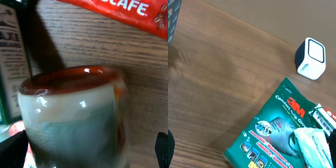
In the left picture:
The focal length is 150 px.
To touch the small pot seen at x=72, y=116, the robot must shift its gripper 1 cm to the left, 3 cm up and 1 cm back.
